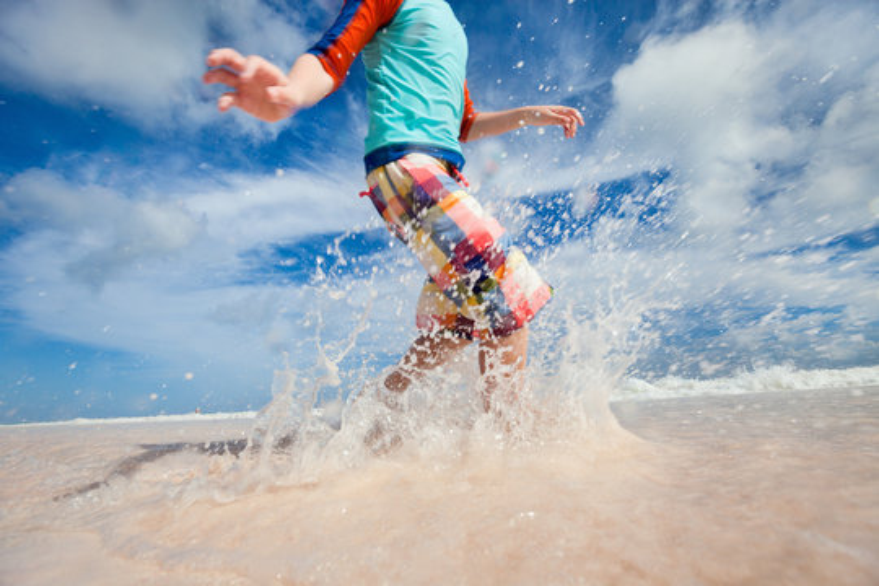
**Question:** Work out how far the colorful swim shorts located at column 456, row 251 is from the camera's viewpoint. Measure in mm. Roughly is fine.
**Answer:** The camera is 745 mm from the colorful swim shorts located at column 456, row 251.

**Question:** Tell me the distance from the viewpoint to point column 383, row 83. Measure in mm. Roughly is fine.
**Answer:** Roughly 828 mm.

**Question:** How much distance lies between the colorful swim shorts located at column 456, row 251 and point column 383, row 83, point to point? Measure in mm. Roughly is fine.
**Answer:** My estimate is 332 mm.

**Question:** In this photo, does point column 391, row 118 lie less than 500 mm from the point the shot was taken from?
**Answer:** No.

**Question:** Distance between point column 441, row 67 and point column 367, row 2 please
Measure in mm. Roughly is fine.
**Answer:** Somewhere around 167 mm.

